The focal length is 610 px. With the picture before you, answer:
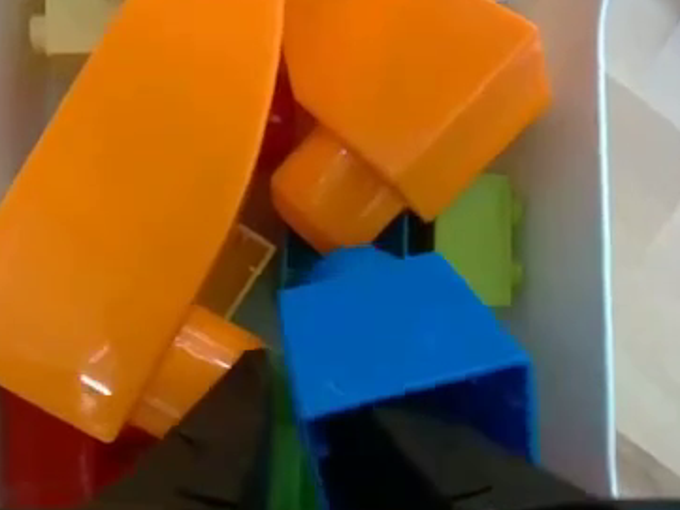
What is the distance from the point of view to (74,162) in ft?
0.344

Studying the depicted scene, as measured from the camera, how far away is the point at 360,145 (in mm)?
123

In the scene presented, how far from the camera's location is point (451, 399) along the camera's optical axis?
0.086m

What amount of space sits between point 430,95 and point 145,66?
55 mm

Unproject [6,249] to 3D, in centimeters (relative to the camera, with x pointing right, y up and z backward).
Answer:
(-5.9, 0.1, -10.1)

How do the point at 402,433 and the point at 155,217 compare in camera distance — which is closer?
the point at 402,433

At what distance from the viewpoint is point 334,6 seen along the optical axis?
0.128 meters

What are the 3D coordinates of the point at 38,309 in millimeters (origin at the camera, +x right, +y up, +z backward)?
(-53, -10, -101)

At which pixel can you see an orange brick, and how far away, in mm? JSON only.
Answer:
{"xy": [424, 57], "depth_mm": 127}

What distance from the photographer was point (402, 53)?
0.127 m

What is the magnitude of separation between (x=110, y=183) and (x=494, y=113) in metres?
0.077

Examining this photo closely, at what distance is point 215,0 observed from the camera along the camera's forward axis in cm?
11.3

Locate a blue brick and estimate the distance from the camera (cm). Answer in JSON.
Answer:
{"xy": [396, 347], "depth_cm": 8.8}

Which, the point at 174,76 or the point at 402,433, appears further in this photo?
the point at 174,76

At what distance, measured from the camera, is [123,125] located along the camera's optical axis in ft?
0.352

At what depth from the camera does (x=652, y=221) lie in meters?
0.206

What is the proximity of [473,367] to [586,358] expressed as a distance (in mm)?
66

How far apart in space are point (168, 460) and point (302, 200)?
2.77 inches

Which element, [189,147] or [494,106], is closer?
[189,147]
